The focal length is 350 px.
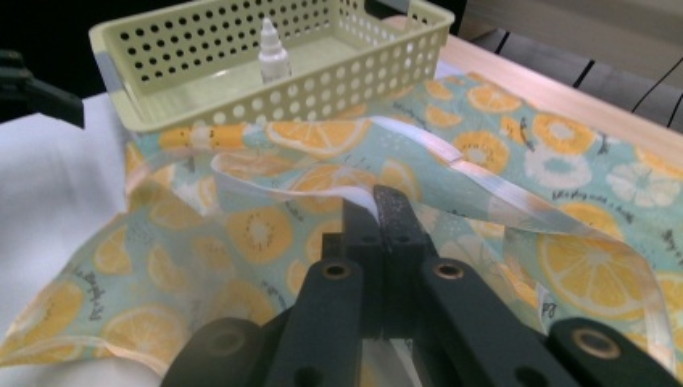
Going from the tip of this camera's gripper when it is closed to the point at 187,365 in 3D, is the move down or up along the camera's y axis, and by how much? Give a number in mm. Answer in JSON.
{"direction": "down", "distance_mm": 18}

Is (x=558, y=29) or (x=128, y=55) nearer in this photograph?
(x=128, y=55)

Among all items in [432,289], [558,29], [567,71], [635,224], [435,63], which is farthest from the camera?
[567,71]

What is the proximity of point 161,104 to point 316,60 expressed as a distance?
19.1cm

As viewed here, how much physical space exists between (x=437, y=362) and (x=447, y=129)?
275mm

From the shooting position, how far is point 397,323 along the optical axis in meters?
0.080

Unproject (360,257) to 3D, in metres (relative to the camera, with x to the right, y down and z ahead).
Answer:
(0.004, 0.015, 0.080)

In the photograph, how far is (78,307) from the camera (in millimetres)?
206

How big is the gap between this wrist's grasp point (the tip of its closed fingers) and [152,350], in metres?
0.169

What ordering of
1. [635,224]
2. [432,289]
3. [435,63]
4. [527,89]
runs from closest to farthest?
[432,289] < [635,224] < [435,63] < [527,89]

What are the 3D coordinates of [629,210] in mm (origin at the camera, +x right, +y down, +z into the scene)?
(199, 12, 240)

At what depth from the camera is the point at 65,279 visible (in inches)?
8.17

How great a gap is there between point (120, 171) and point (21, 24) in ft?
1.416

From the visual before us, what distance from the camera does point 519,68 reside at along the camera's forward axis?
0.442 meters

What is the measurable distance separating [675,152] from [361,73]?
30.2 centimetres

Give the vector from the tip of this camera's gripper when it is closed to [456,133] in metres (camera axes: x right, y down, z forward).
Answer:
(0.093, -0.059, 0.196)

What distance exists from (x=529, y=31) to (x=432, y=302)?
1.615 meters

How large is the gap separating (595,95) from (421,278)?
5.950 feet

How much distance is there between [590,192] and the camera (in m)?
0.253

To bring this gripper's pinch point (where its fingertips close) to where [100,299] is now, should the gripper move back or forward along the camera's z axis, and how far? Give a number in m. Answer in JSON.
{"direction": "forward", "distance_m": 0.098}

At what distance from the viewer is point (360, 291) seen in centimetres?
6.5

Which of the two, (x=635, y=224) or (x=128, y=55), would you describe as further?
(x=128, y=55)

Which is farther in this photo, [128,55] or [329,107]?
[128,55]

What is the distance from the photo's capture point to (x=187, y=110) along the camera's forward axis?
38.3 cm

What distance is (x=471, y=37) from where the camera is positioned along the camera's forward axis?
186.8 cm

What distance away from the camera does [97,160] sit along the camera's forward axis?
0.329 metres

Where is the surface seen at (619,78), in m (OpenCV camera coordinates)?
(1.245, -0.512, 1.553)
